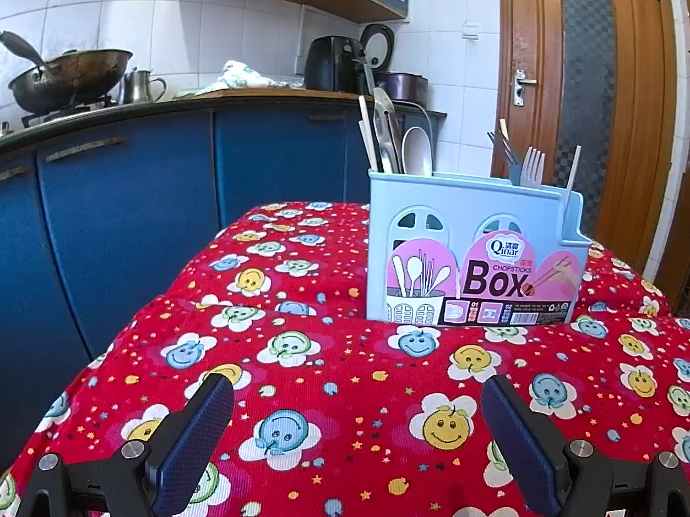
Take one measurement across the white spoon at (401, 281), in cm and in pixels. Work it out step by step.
Actual size ≈ 3.1 cm
Opposite edges: (396, 255), (404, 296)
Apparent size = √((404 - 396)² + (296 - 255)²) = 42 px
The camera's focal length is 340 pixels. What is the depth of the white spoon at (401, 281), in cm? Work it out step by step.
Distance from the camera = focal length · actual size / apparent size = 340 · 3.1 / 42 = 25.1 cm
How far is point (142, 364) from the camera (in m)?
0.192
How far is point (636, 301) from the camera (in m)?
0.305
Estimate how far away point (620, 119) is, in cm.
103.0
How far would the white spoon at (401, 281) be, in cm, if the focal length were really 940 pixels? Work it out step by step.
Distance from the camera = focal length · actual size / apparent size = 940 · 3.1 / 42 = 69.4 cm
